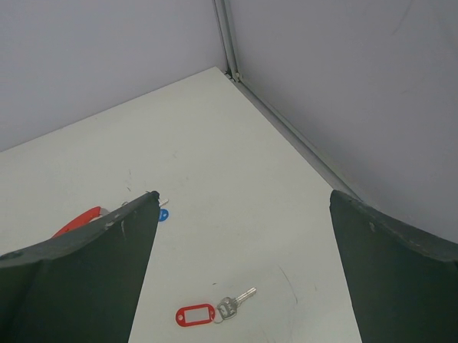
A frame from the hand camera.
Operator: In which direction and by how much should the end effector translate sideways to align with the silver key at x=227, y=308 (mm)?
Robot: Left by 22 millimetres
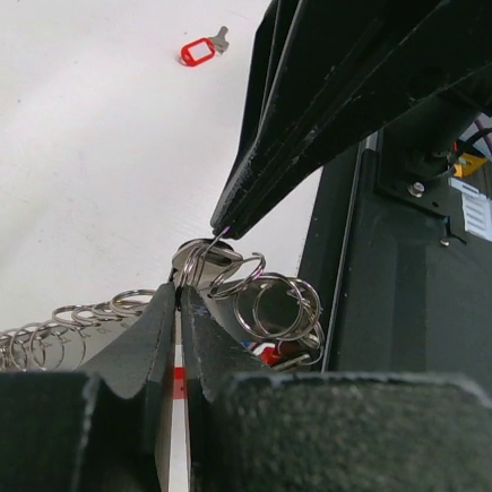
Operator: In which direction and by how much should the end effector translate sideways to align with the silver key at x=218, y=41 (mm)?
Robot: Right by 41 millimetres
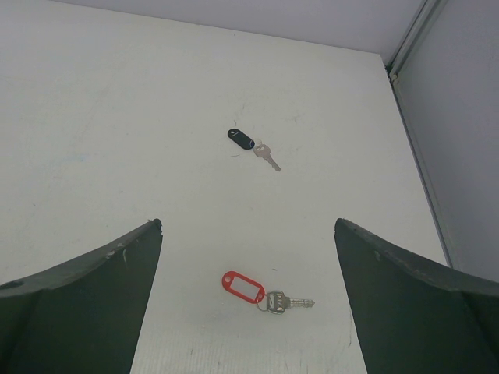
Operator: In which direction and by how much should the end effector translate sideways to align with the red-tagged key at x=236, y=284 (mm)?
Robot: Left by 13 millimetres
